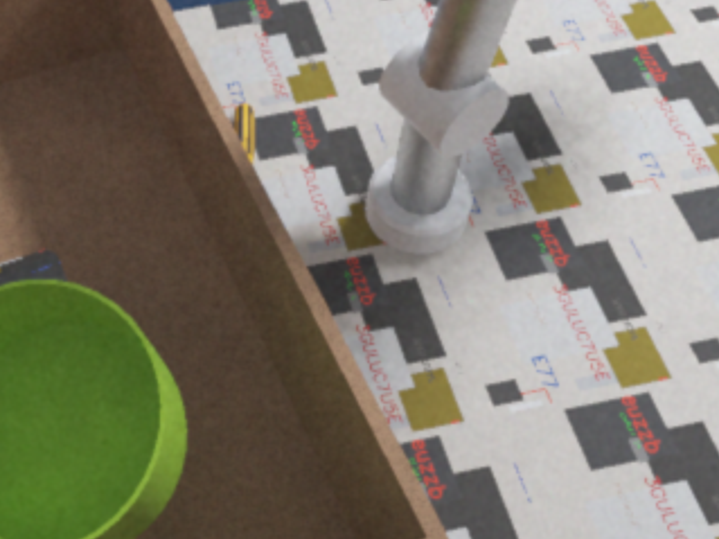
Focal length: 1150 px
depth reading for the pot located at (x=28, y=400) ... 78.2 centimetres.
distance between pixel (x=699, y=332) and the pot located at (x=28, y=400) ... 53.4 centimetres.
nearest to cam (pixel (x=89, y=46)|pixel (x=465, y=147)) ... Pixel (x=465, y=147).
